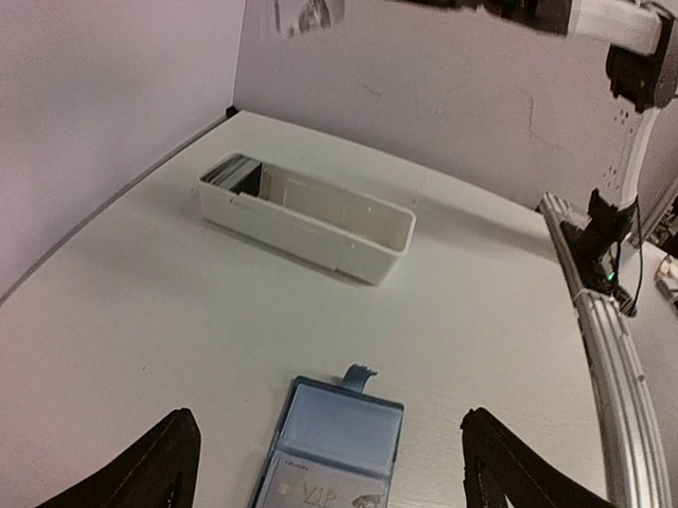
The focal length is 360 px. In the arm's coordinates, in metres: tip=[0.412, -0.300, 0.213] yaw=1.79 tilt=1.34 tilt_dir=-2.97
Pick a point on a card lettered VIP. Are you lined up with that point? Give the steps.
Card lettered VIP: pixel (318, 495)
Spot straight below the gripper: below the picture
Gap right in the picture ≈ 0.030 m
Gap up in the picture ≈ 0.024 m
Picture right, in the arm's axes = (cos(yaw), sin(yaw)) = (cos(1.79), sin(1.79)) = (-0.217, 0.976)
Picture up, in the arm's axes = (-sin(yaw), cos(yaw)) = (-0.976, -0.217)
Move = gap right · picture right + gap up · picture up = 0.030 · (-0.217, 0.976) + 0.024 · (-0.976, -0.217) = (-0.030, 0.024) m
Target = tip + move = (0.412, -0.300) + (-0.030, 0.024) = (0.382, -0.276) m
Distance to move = √((-0.030)² + 0.024²) = 0.038 m
Lined up (within 0.02 m)? 0.038 ≥ 0.02, so no
